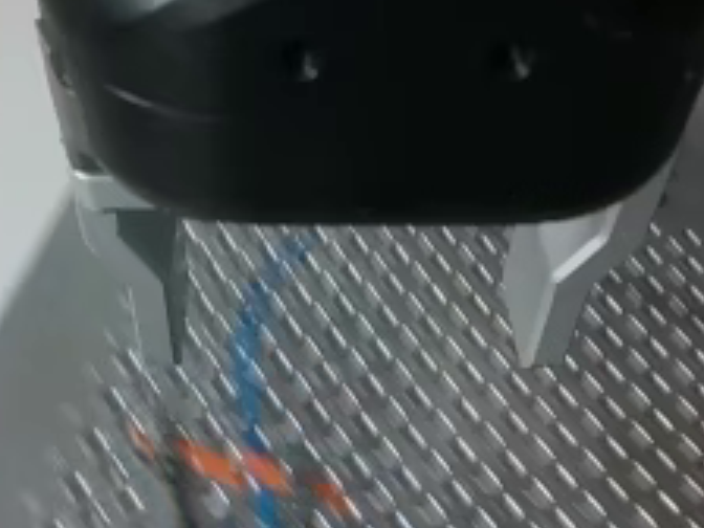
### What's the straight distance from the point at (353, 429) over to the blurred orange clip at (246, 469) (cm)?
It comes to 4.8cm.

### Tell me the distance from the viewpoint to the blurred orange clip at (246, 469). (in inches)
Approximately 14.5in.

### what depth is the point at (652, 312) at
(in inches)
About 18.1in from the camera.

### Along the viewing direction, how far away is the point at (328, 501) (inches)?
14.3in, roughly.

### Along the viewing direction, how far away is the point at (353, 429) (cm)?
The depth is 38.7cm.

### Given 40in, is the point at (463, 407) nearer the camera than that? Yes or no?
yes

